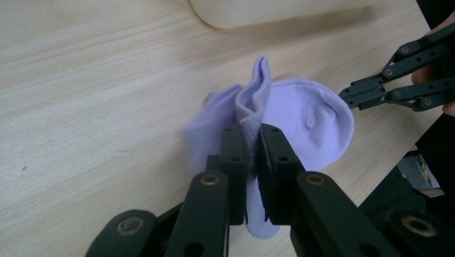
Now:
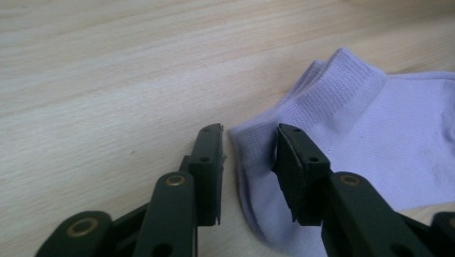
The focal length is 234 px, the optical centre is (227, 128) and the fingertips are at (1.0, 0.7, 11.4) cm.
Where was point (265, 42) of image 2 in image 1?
[143, 70]
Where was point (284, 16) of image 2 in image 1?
[160, 48]
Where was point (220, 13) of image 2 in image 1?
[101, 50]
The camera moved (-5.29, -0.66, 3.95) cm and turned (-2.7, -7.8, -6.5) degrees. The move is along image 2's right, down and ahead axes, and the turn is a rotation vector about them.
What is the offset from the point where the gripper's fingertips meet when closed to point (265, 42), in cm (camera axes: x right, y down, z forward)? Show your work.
In image 1: (143, 70)
Lens distortion: small
With the camera's turn undone = (143, 70) rotated by (2.7, 7.8, 6.5) degrees = (184, 53)
Disparity in x = 184 - 265 = -81 px
Pixels from centre = 184 - 227 = -43 px
Depth = (focal length · move right - pixels from centre · move ahead) / disparity = (234 · (-5.29) - (-43) · 3.95) / (-81) = (-1237.86 - (-169.85)) / (-81) = -1068.01 / (-81) = 13.2 cm
Right of the camera = (x - centre x) · depth / focal length = (265 - 227) · 13.2 / 234 = 2.1 cm
Down from the camera = (y - centre y) · depth / focal length = (42 - 128) · 13.2 / 234 = -4.9 cm
Offset = (right, down, depth) - fingertips = (2.1, -4.9, 13.2) - (1.0, 0.7, 11.4) = (1.1, -5.6, 1.8) cm
Between the fingers? no
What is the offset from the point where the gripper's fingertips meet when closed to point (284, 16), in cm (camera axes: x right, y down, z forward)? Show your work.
In image 1: (160, 48)
Lens distortion: small
With the camera's turn undone = (160, 48) rotated by (2.7, 7.8, 6.5) degrees = (202, 33)
Disparity in x = 202 - 284 = -82 px
Pixels from centre = 202 - 227 = -25 px
Depth = (focal length · move right - pixels from centre · move ahead) / disparity = (234 · (-5.29) - (-25) · 3.95) / (-82) = (-1237.86 - (-98.75)) / (-82) = -1139.11 / (-82) = 13.9 cm
Right of the camera = (x - centre x) · depth / focal length = (284 - 227) · 13.9 / 234 = 3.4 cm
Down from the camera = (y - centre y) · depth / focal length = (16 - 128) · 13.9 / 234 = -6.7 cm
Offset = (right, down, depth) - fingertips = (3.4, -6.7, 13.9) - (1.0, 0.7, 11.4) = (2.4, -7.4, 2.5) cm
Between the fingers? no
